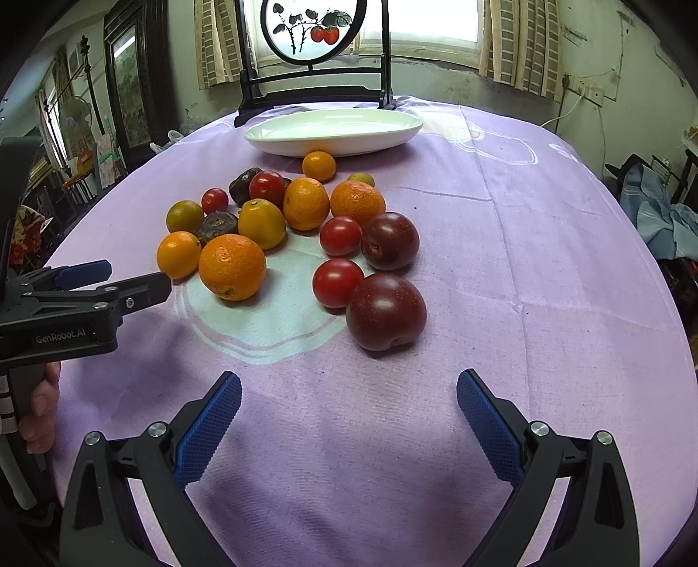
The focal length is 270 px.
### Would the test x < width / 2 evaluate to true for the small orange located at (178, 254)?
yes

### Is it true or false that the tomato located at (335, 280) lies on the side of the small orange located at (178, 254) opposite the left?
true

